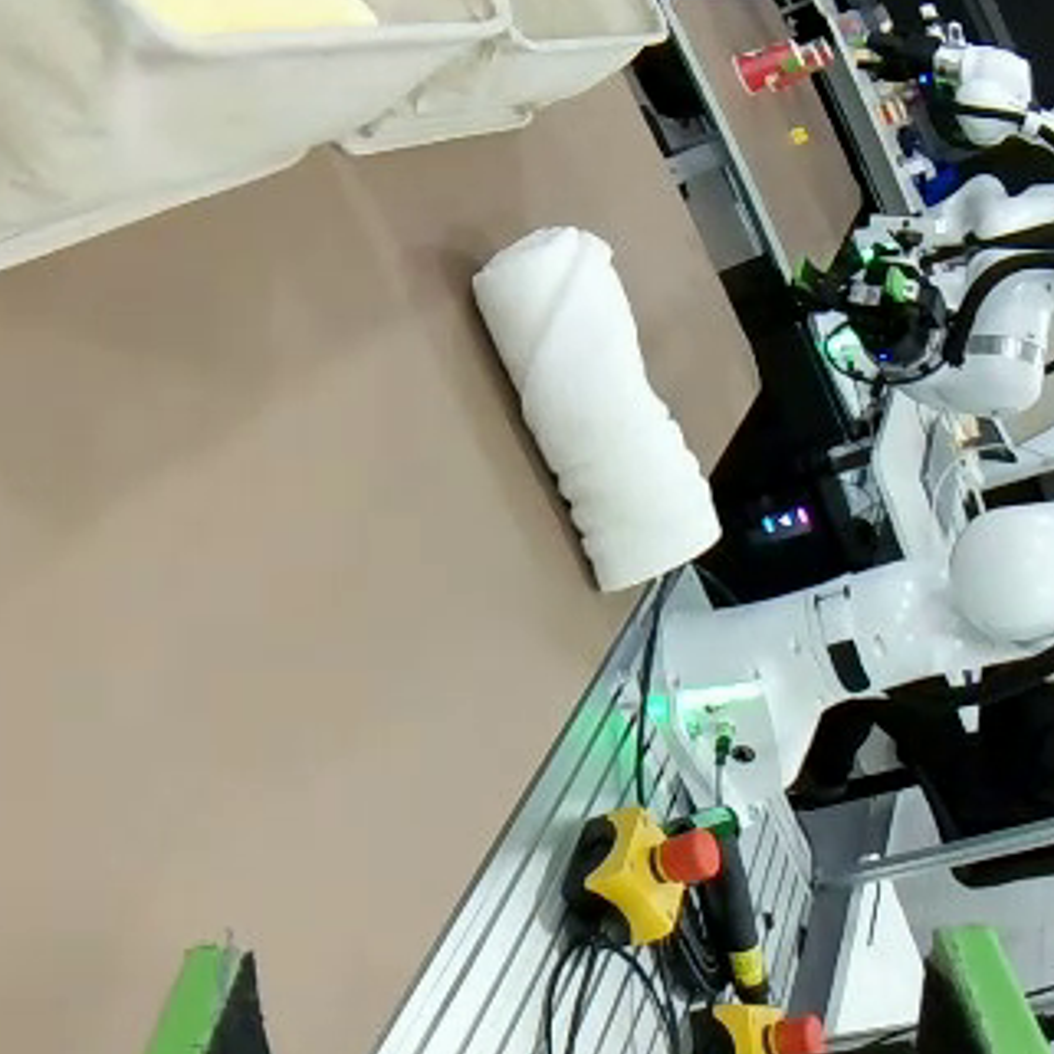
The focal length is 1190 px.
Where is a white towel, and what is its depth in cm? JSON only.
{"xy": [599, 405], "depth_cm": 65.7}
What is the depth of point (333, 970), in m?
0.436
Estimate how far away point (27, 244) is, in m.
0.384
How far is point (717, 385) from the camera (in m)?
1.026
